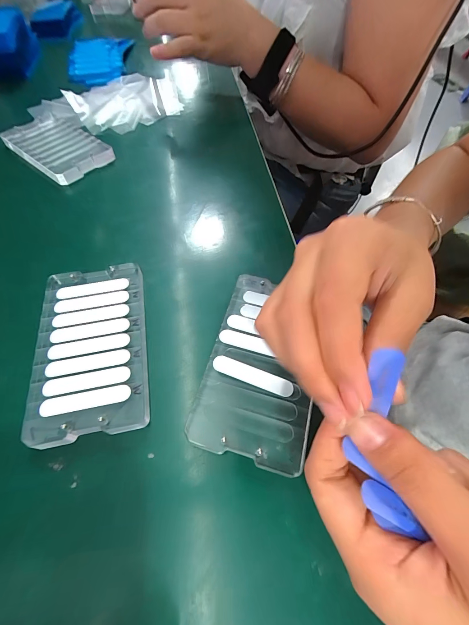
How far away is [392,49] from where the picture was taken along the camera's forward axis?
1.071 ft

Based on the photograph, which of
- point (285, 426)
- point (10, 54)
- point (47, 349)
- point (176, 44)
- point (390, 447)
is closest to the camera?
point (390, 447)

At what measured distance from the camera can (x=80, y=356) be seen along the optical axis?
0.184 meters

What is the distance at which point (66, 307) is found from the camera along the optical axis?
203mm

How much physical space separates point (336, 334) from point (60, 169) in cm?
32.0

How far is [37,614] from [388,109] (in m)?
0.520

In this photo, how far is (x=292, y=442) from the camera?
6.20 inches

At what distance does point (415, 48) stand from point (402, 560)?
1.539ft

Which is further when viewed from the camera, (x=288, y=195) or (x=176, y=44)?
(x=288, y=195)

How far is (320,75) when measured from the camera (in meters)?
0.351

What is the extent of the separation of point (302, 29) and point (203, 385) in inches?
17.83

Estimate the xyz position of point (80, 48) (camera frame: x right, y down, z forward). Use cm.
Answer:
(-23.7, -40.4, 43.3)

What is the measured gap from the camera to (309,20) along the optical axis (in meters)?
0.350

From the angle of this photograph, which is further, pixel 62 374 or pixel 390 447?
pixel 62 374

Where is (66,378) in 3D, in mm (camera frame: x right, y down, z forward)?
(-105, 41, 176)

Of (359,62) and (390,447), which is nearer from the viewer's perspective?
(390,447)

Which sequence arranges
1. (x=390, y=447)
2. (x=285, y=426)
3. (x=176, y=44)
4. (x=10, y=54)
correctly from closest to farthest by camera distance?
1. (x=390, y=447)
2. (x=285, y=426)
3. (x=176, y=44)
4. (x=10, y=54)

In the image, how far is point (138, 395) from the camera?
172 mm

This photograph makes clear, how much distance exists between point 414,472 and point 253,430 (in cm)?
8.2

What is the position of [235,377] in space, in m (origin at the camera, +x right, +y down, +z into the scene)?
(0.001, 0.040, 0.177)

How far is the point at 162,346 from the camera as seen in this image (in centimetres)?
20.2

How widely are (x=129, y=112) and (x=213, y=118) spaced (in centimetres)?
10.9

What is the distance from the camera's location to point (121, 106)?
369 millimetres
